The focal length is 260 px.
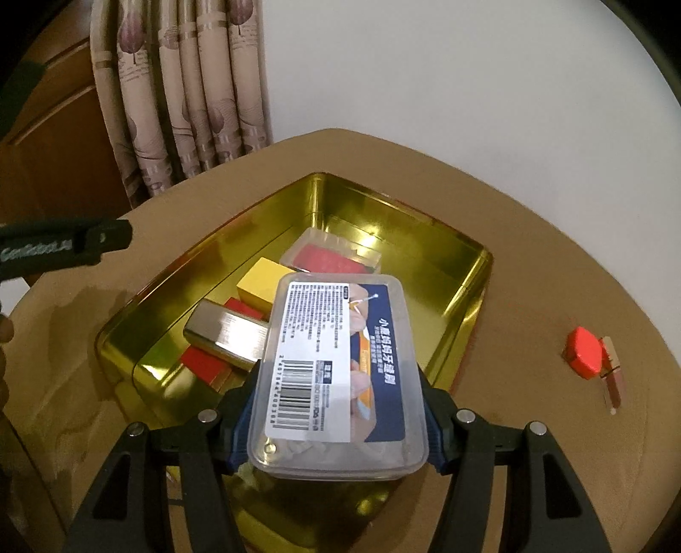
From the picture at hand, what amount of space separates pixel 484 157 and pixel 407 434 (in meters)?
0.410

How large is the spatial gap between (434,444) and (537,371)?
0.166 m

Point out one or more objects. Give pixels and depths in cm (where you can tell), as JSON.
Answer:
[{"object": "round brown table", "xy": [532, 255], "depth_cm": 25.6}, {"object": "gold tin", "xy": [451, 243], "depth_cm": 20.1}, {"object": "silver bar", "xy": [226, 334], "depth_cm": 15.2}, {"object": "clear plastic box", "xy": [336, 374]}, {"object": "small wooden clip", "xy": [613, 374]}, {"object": "yellow block", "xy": [262, 283], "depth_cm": 17.4}]

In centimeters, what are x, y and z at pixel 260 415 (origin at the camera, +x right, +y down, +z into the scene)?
(-2.7, 4.6, 7.9)

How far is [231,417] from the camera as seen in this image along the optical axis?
0.075 meters

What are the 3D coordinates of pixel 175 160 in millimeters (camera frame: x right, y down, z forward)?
(-463, -346, 561)

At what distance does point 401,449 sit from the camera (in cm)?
7.1

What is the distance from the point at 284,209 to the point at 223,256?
2.74 inches

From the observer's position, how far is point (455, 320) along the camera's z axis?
188 millimetres

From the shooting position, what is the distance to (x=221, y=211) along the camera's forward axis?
0.272 meters

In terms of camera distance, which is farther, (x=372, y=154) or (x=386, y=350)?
(x=372, y=154)

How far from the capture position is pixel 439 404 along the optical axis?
84 millimetres

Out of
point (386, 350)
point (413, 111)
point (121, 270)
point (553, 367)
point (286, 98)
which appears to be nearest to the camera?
point (386, 350)

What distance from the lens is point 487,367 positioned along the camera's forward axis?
169 millimetres

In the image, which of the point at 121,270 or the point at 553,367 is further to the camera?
the point at 121,270

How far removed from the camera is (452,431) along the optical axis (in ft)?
0.232

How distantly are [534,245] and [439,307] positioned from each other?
0.199m

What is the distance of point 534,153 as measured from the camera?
263mm
